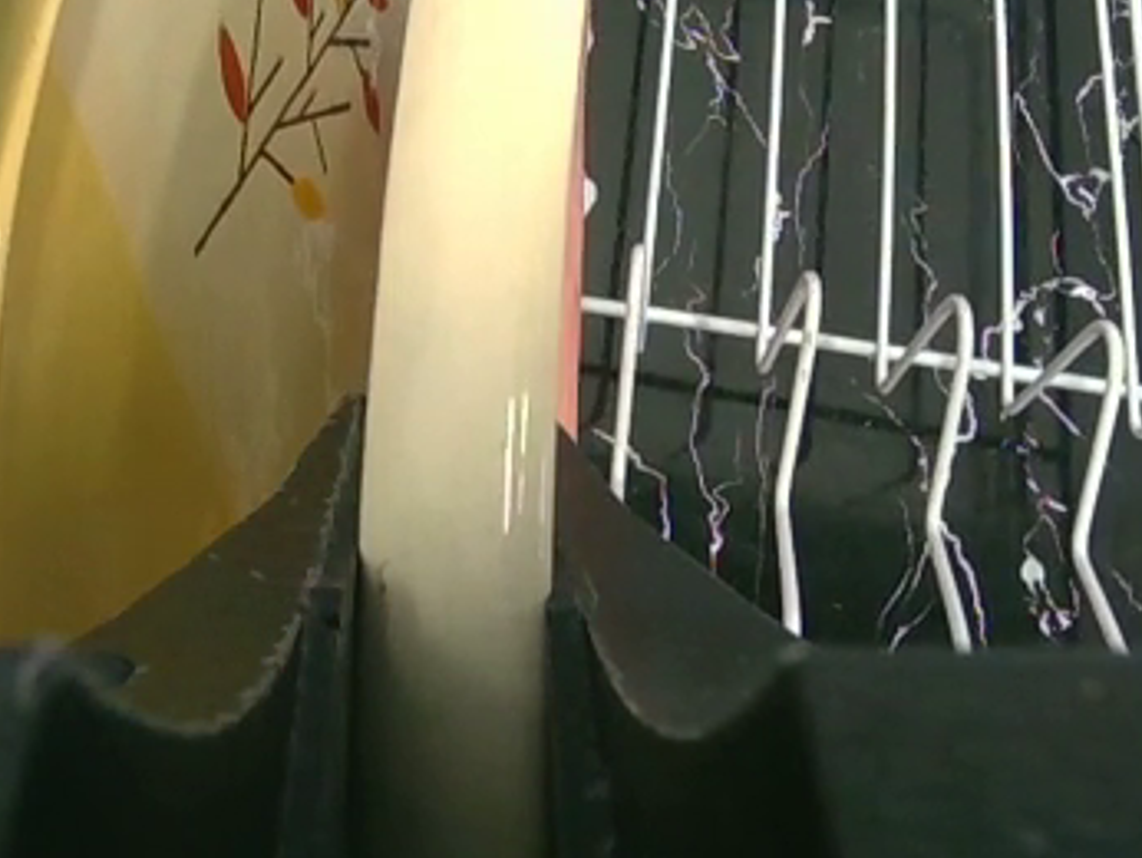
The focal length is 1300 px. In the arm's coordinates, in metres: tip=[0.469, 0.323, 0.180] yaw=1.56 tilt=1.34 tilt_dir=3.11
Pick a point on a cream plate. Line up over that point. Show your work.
Cream plate: pixel (509, 120)
Where the gripper would land: (443, 433)
Offset right in the picture ≈ 0.002 m
Offset up in the picture ≈ 0.004 m
Picture right, in the arm's axes = (cos(yaw), sin(yaw)) = (cos(1.56), sin(1.56)) = (0.011, 1.000)
Picture up, in the arm's axes = (-sin(yaw), cos(yaw)) = (-1.000, 0.011)
Move = offset right · picture right + offset up · picture up = 0.002 · (0.011, 1.000) + 0.004 · (-1.000, 0.011) = (-0.004, 0.002) m
New position = tip + move = (0.469, 0.323) + (-0.004, 0.002) = (0.465, 0.325) m
Distance to move = √((-0.004)² + 0.002²) = 0.004 m
Already lined up (within 0.02 m)? 0.004 < 0.02, so yes
